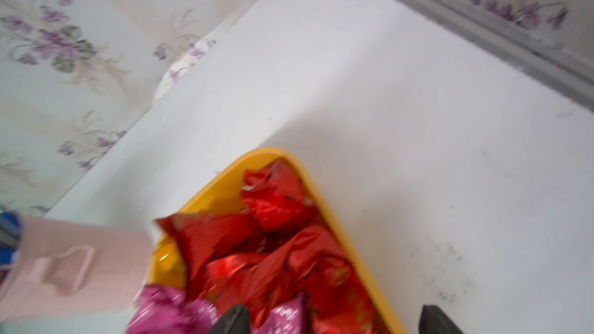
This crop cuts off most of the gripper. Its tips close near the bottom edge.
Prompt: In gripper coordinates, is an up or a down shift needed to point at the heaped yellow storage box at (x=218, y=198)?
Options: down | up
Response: down

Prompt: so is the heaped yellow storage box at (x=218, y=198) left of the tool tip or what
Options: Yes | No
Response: Yes

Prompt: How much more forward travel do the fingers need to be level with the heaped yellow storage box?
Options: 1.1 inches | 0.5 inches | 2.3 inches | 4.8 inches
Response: 4.8 inches

